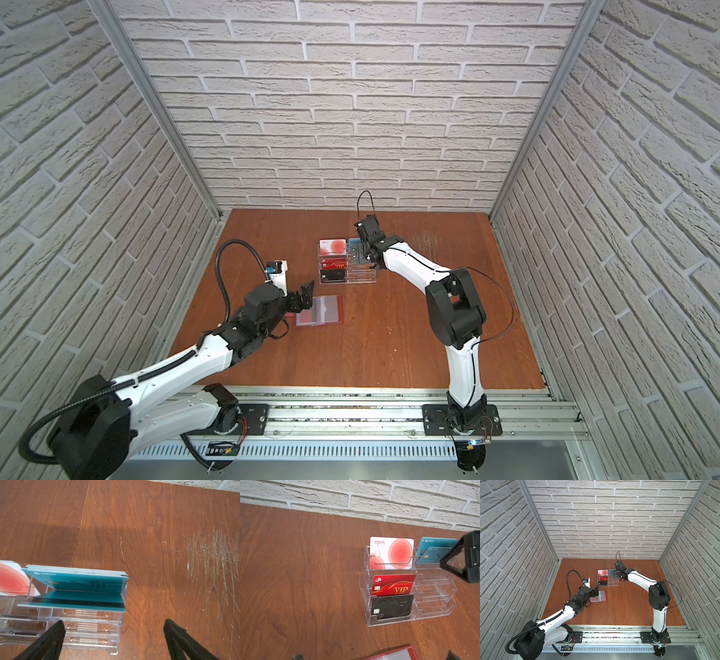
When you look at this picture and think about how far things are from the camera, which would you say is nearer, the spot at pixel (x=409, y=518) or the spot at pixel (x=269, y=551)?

The spot at pixel (x=269, y=551).

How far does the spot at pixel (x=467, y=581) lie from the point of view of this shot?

0.188 m.

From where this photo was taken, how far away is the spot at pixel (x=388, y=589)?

0.267 m.

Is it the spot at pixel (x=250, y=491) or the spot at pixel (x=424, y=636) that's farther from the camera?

The spot at pixel (x=250, y=491).

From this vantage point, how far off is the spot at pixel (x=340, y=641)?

0.241 m.

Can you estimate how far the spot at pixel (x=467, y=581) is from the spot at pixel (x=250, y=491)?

0.580 m.

